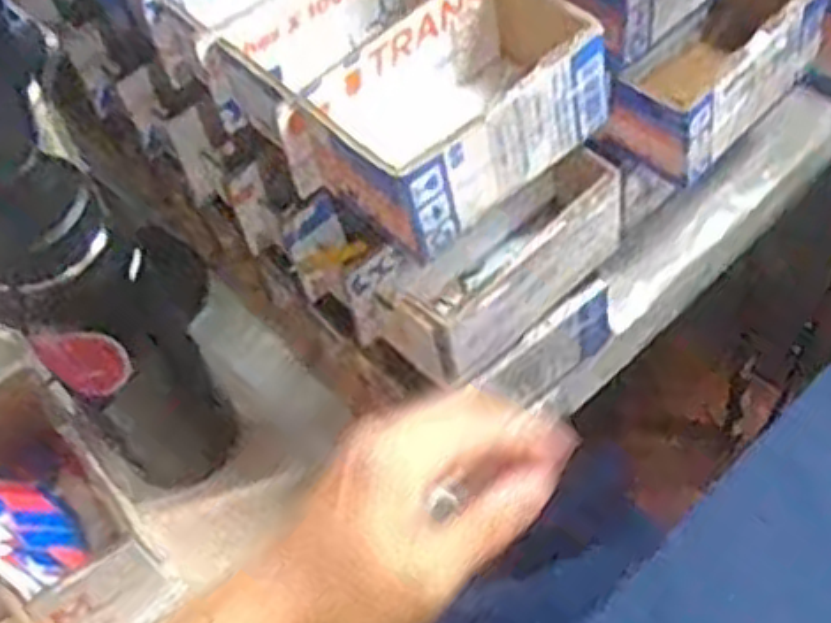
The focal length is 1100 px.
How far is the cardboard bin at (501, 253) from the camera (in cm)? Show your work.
Edge pixels: (407, 362), (616, 168)
True size ≈ 17.4 cm
Apparent size = √((616 − 407)² + (362 − 168)²) = 285 px
Distance = focal length × true size / apparent size = 1100 × 17.4 / 285 = 67.2 cm
